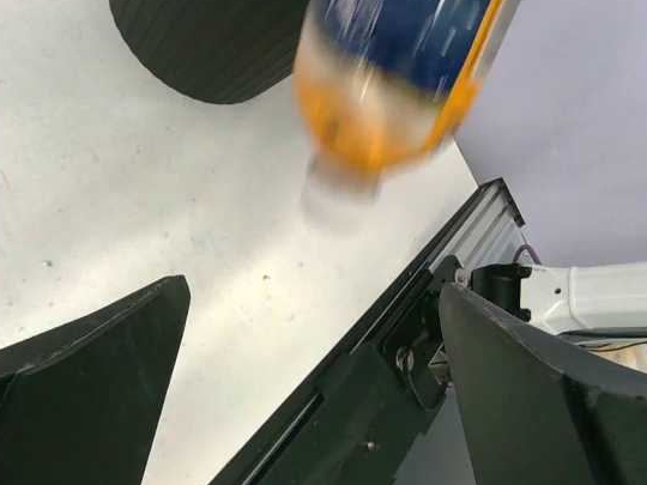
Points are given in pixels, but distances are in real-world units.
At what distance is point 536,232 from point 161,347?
0.773 metres

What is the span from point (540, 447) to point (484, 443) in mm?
32

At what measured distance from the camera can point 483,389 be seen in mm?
109

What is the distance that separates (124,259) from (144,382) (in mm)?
289

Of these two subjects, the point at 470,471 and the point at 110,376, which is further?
the point at 470,471

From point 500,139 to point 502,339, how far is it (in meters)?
0.703

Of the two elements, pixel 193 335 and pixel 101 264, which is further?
pixel 193 335

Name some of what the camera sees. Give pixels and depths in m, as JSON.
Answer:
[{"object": "held bottle", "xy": [407, 52], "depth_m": 0.137}, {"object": "metal rail", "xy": [477, 229], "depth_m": 0.713}]

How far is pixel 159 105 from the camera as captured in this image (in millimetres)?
428

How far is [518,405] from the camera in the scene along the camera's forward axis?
0.089 meters

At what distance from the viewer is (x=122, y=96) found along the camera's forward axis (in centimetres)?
40.8

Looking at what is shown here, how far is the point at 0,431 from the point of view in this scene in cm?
6.8

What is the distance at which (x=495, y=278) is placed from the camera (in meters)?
0.501

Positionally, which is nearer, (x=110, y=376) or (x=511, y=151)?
(x=110, y=376)

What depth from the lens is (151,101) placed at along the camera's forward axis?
42.4 centimetres

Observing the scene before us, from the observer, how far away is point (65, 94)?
0.378 m

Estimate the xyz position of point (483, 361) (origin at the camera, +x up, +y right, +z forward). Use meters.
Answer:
(-0.028, 0.037, 0.109)

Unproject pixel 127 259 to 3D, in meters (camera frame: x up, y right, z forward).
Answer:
(-0.014, -0.160, 0.385)
